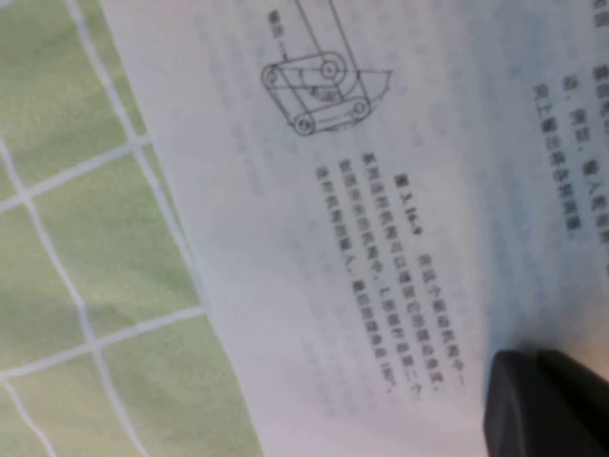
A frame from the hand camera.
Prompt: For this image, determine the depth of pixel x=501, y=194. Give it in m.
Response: ~0.12 m

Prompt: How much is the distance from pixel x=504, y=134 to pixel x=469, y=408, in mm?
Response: ~63 mm

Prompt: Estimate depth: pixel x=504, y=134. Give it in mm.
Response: ~117 mm

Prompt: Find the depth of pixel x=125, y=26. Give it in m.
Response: ~0.13 m

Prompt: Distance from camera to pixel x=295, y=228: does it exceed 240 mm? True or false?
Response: false

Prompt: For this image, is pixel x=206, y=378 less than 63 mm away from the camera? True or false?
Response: false

